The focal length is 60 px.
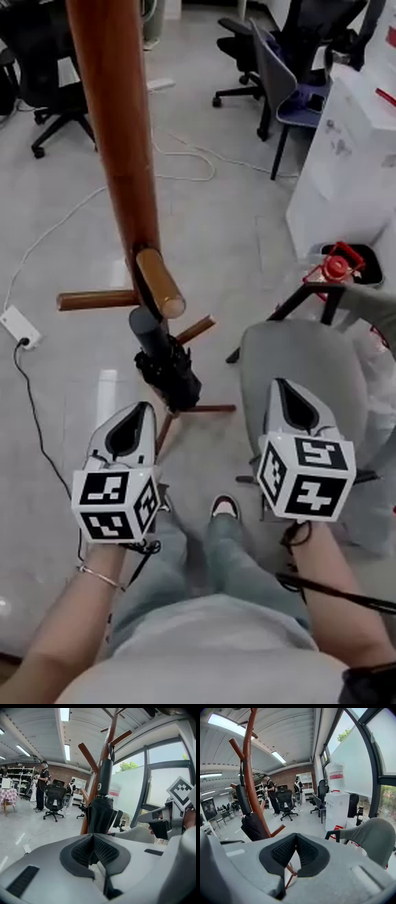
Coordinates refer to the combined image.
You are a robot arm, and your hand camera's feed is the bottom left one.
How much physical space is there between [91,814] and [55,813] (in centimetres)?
199.4

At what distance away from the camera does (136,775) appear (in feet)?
4.174

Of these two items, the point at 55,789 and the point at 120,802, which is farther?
the point at 120,802

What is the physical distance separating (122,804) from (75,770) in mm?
3739

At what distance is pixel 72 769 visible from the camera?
333.1cm

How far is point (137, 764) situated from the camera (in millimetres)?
1210

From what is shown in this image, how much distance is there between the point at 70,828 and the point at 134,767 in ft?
7.977

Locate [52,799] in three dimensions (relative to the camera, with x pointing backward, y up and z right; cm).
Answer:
(-125.3, 17.7, -116.7)

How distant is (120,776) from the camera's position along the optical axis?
1790mm

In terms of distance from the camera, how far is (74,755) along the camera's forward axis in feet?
7.631

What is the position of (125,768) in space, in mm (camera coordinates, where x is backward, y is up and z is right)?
(-1647, 1238, 910)

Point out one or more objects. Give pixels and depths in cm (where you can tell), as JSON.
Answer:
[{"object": "stand", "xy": [109, 742]}, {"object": "umbrella", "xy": [101, 808], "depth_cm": 11.8}]

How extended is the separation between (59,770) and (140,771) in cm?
429.9

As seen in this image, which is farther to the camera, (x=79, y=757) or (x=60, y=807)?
(x=79, y=757)

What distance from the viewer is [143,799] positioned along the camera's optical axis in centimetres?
98.4

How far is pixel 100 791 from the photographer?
0.439 ft

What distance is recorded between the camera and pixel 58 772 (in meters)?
2.996

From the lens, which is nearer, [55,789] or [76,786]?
[55,789]
